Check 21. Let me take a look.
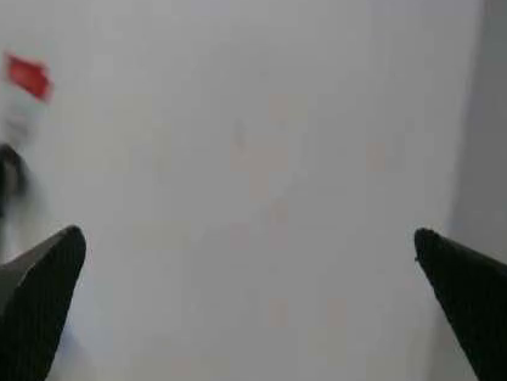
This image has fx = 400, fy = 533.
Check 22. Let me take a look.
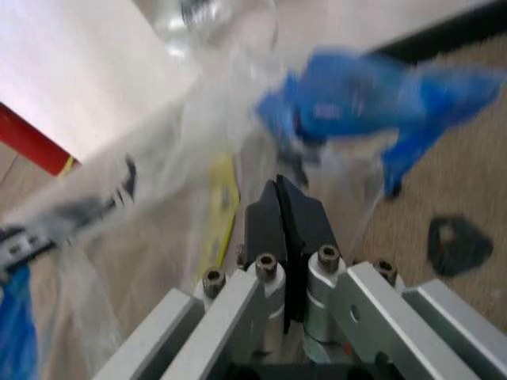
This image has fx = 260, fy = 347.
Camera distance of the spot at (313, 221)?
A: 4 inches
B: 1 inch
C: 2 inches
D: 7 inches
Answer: A: 4 inches
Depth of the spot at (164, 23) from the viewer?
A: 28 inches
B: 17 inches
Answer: B: 17 inches
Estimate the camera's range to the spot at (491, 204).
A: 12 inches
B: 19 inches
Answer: A: 12 inches
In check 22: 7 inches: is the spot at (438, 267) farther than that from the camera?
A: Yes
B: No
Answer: A: Yes
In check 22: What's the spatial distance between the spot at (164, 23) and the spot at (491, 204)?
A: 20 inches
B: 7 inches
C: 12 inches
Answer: A: 20 inches
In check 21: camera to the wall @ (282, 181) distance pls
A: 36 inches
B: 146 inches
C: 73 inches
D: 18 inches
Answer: D: 18 inches
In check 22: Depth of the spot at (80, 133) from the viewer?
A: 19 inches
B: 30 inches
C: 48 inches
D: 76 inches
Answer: B: 30 inches
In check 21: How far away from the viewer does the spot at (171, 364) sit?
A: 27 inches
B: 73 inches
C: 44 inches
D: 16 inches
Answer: D: 16 inches
